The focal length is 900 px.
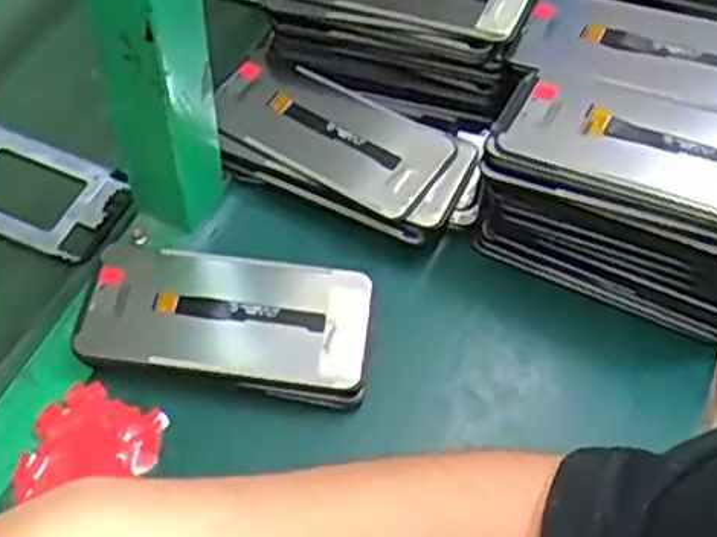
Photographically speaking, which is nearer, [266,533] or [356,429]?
[266,533]

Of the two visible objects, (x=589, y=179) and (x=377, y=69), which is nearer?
(x=589, y=179)

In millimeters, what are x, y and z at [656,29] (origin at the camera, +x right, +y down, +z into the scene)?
(179, -143, 551)

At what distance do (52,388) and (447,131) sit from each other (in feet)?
0.936

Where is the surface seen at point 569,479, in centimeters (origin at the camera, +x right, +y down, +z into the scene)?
(8.2, 8.2, 35.6)

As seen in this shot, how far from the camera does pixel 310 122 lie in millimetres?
566

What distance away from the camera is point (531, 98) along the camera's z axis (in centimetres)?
51.2

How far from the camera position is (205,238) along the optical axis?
1.789ft

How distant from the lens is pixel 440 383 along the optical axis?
49.8 cm

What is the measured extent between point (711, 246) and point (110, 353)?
1.039ft

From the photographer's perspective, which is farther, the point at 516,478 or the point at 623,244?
the point at 623,244

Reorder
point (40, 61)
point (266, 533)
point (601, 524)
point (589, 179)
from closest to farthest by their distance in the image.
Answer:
point (266, 533), point (601, 524), point (589, 179), point (40, 61)

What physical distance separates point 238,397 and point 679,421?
0.240 metres

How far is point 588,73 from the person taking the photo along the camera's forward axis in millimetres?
537

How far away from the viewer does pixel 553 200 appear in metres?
0.494

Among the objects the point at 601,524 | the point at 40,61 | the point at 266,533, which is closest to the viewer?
the point at 266,533

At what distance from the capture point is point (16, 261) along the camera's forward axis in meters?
0.537

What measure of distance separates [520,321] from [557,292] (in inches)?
1.23

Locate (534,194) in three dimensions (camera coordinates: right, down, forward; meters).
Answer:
(0.096, -0.040, 0.498)

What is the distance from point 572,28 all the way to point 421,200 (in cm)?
14.2

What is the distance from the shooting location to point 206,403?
0.481 metres

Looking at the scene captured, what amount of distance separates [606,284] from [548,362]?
5.7cm

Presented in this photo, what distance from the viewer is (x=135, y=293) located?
0.497 metres
